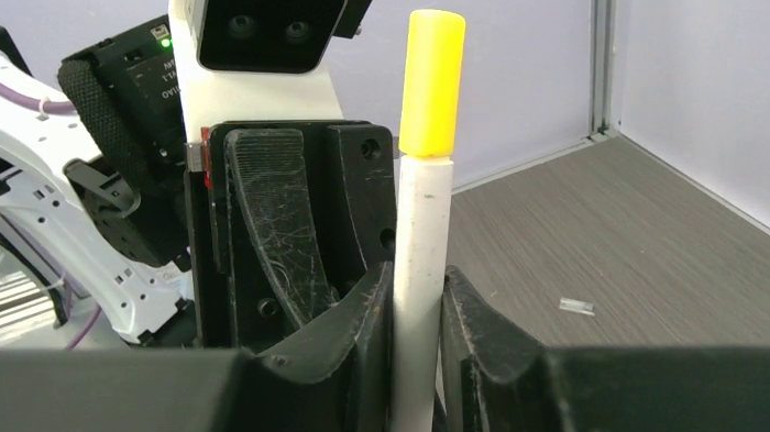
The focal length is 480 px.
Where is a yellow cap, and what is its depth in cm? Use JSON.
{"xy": [436, 25], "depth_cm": 9.7}
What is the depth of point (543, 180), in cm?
82.6
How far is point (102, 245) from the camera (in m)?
0.459
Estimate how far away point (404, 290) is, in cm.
11.3
